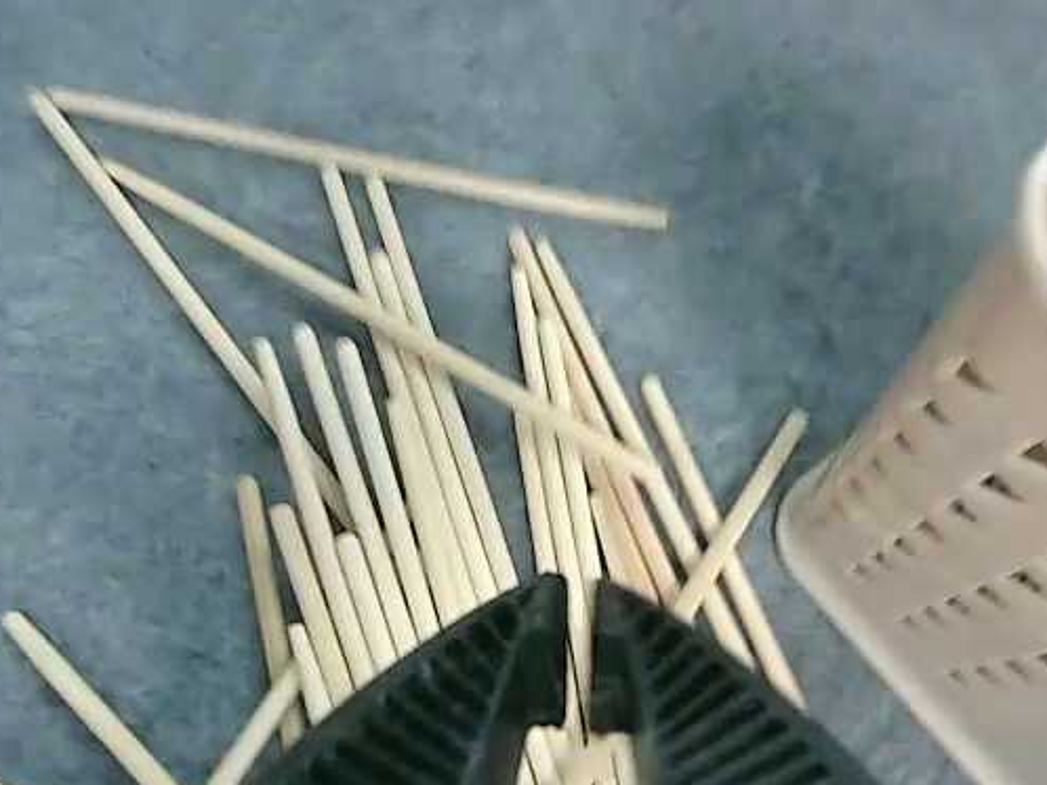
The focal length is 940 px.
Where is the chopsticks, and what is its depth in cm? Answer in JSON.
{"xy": [358, 163], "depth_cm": 28.6}
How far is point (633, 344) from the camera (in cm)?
27.5
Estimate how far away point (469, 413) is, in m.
0.263
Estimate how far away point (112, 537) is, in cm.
24.4
